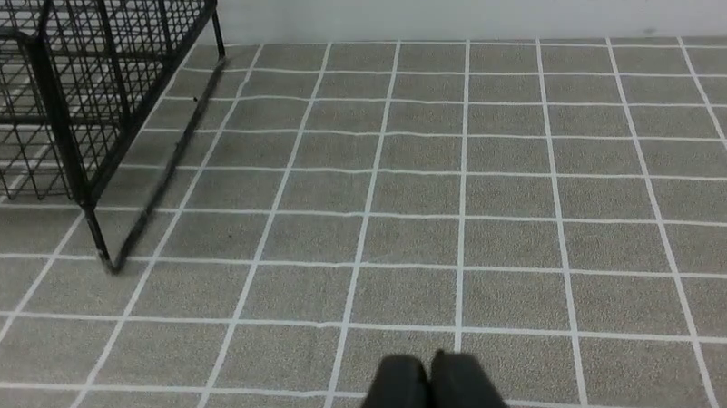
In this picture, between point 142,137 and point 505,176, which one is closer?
point 505,176

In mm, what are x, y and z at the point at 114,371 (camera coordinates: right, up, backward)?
(-101, -68, -341)

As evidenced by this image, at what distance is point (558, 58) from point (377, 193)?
0.655ft

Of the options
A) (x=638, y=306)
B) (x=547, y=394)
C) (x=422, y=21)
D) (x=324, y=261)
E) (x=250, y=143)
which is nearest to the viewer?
(x=547, y=394)

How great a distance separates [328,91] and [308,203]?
0.128 metres

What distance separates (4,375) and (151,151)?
0.173m

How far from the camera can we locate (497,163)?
1.496 ft

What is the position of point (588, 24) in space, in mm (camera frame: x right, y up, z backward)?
(159, 126, -574)

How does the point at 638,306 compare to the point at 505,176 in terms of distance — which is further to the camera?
the point at 505,176

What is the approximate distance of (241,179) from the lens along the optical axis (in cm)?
45.7

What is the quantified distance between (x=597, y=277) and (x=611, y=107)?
166mm

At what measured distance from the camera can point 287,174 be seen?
1.503 feet

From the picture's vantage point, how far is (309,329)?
35.5 centimetres

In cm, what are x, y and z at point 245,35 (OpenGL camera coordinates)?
(-8.5, 12.2, -60.2)

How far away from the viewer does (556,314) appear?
354mm

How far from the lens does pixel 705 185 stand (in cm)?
42.9

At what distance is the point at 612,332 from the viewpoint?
0.343 meters

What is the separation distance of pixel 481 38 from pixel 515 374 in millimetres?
322

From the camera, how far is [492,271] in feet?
1.245

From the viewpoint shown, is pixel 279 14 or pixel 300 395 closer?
pixel 300 395

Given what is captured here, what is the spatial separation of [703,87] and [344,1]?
24.8cm

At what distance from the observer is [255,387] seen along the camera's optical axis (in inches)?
12.99

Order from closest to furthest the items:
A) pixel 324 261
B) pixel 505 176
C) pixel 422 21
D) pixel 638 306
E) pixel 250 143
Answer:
1. pixel 638 306
2. pixel 324 261
3. pixel 505 176
4. pixel 250 143
5. pixel 422 21
